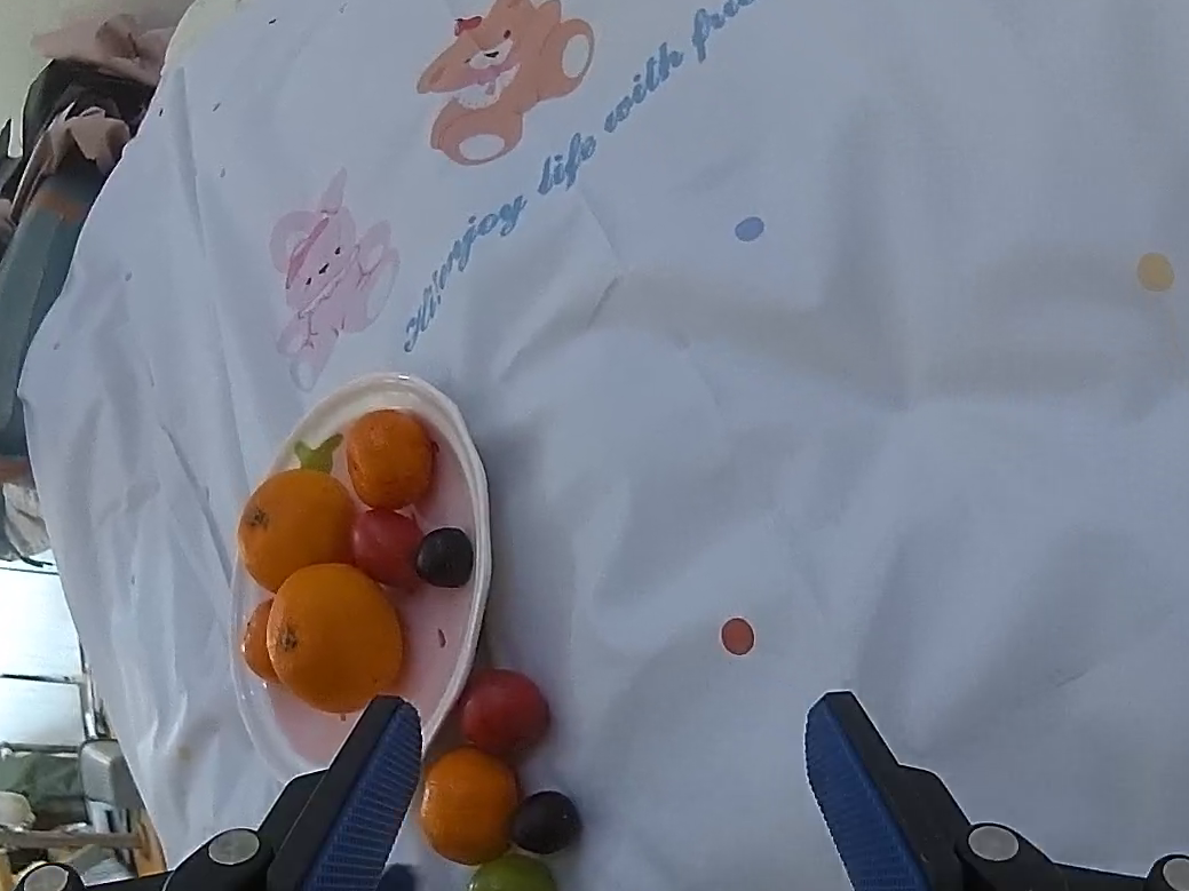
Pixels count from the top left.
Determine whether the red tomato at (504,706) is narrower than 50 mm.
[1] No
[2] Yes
2

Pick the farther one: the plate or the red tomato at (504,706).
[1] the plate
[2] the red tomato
1

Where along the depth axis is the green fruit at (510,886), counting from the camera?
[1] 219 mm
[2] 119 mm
1

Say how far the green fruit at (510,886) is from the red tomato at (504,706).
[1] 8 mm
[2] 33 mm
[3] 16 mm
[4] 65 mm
4

